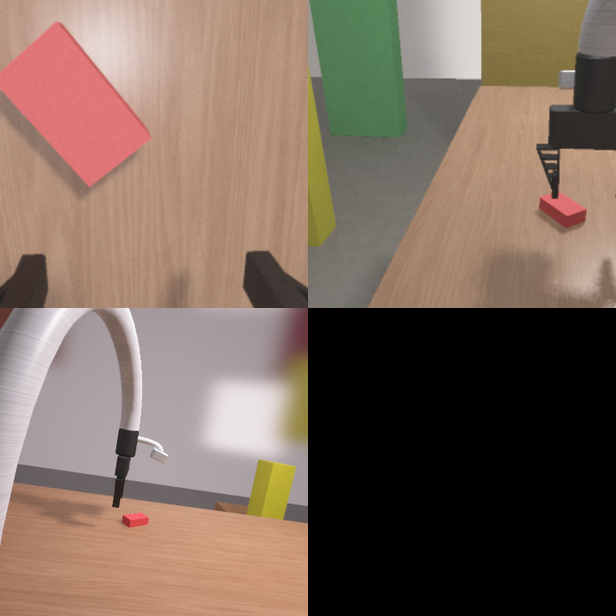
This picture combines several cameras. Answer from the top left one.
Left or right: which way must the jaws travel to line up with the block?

left

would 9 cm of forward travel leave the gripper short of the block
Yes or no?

no

